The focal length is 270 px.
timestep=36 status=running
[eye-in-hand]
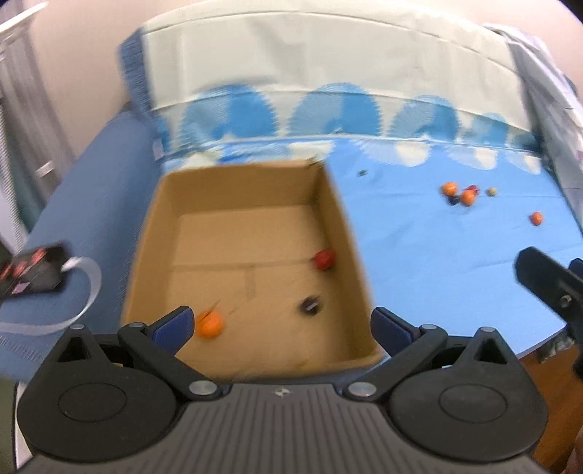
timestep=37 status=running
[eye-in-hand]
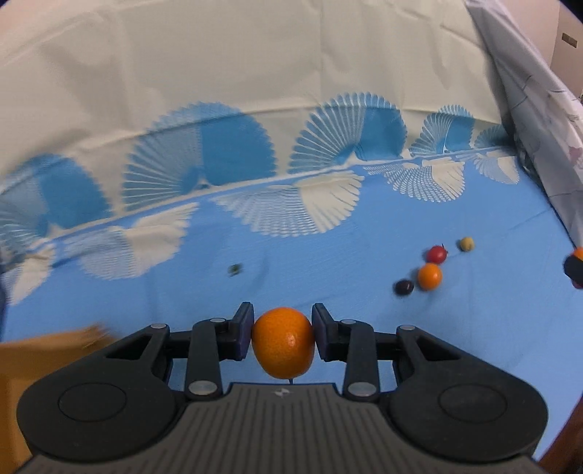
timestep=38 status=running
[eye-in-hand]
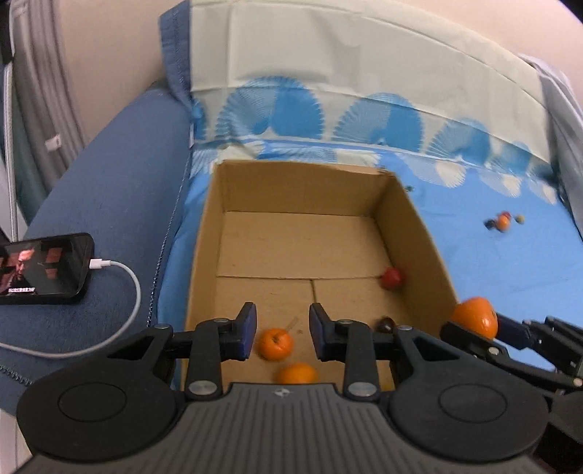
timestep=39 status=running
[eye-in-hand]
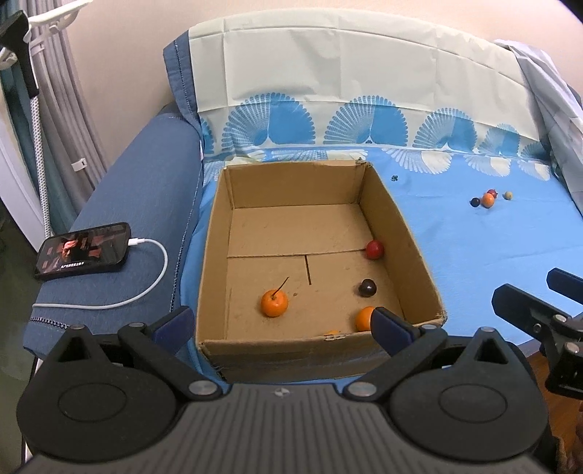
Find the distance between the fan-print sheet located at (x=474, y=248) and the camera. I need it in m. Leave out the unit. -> 0.49
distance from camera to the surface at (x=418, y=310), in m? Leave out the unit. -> 0.33
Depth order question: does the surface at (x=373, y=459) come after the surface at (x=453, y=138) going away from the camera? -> No
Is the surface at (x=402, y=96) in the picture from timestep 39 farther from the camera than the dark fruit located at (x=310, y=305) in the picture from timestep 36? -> Yes
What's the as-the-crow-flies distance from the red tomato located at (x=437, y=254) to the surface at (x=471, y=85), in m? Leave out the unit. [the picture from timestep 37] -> 0.51
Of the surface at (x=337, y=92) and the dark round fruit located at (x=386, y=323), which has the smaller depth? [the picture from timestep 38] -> dark round fruit located at (x=386, y=323)
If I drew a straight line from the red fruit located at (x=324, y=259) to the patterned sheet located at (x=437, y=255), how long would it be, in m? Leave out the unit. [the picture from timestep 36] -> 0.24
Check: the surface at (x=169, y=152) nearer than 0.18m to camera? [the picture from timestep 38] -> No
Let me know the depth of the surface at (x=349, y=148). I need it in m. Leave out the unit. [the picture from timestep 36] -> 0.67
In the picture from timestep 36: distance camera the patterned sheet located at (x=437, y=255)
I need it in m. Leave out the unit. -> 0.47
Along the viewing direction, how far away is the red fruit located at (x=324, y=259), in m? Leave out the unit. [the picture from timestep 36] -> 0.42
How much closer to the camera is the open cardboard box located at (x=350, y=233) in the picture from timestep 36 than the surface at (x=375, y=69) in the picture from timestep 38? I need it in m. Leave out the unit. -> 0.20
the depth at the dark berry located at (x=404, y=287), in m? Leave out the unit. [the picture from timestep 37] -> 0.35
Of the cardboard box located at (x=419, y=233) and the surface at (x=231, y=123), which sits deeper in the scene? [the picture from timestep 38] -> surface at (x=231, y=123)
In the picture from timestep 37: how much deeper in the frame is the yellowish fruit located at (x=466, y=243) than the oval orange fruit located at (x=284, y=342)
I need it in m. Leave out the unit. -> 0.27
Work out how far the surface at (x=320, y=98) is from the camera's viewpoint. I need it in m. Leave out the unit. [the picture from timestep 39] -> 0.67
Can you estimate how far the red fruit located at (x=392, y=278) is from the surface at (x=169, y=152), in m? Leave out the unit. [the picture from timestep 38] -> 0.43
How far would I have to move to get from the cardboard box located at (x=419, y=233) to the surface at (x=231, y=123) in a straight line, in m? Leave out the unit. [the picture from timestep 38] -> 0.49
